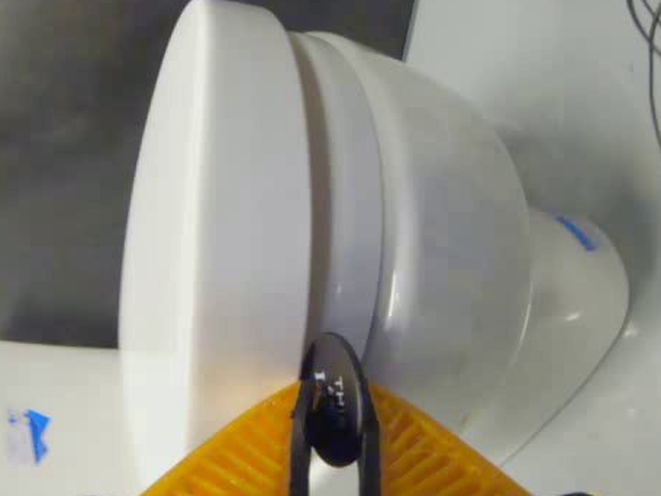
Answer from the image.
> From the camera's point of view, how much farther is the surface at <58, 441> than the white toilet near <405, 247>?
~21.8 centimeters
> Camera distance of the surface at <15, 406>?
~39.1 centimeters
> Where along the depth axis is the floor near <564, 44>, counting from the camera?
~52.0 centimeters
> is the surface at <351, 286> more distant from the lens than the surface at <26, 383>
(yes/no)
no
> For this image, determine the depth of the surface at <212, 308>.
~13.6 centimeters
